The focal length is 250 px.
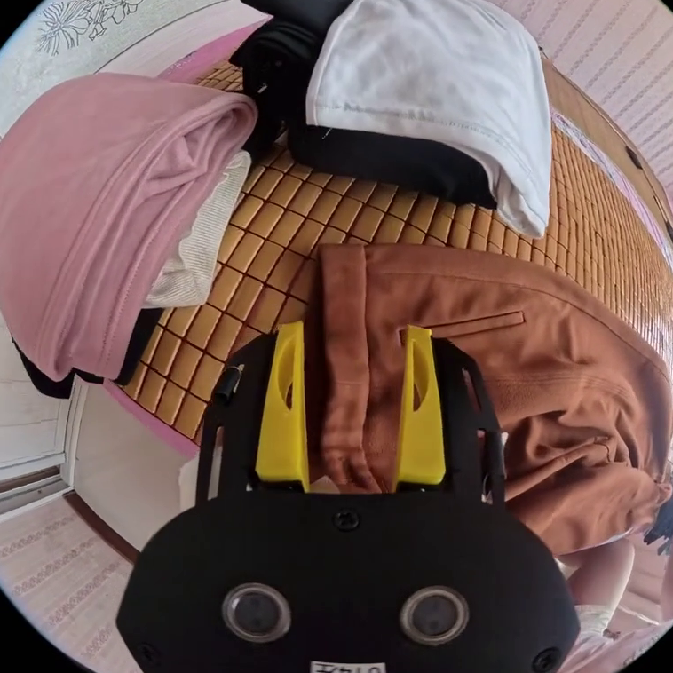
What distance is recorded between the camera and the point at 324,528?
0.046 metres

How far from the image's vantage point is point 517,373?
0.646ft

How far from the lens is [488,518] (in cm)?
4.3

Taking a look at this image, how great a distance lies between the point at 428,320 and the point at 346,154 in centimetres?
15.6

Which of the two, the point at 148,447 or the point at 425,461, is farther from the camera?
the point at 148,447

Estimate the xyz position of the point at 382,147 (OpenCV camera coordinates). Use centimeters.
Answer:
(3.1, -13.4, 14.5)

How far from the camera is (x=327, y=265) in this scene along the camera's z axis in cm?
20.4

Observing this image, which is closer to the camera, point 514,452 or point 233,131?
point 233,131

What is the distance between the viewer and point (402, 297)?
204 millimetres

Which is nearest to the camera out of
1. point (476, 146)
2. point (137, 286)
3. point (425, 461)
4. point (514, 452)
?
point (425, 461)

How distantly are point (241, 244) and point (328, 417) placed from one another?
0.173 m

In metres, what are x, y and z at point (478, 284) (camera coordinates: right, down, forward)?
(0.130, -0.047, 0.204)

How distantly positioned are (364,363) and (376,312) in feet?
0.145

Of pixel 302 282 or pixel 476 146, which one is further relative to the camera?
pixel 302 282

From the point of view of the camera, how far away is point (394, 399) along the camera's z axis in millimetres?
195

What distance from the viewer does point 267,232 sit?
222mm

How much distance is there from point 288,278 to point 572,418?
0.338 meters

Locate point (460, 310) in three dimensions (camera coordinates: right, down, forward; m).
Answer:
(0.110, -0.023, 0.203)

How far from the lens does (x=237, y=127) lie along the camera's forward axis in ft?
0.486

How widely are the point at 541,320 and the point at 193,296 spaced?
13.04 inches

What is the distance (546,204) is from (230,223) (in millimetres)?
305

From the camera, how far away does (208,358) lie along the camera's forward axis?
205mm

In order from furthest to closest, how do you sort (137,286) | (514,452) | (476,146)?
1. (514,452)
2. (137,286)
3. (476,146)
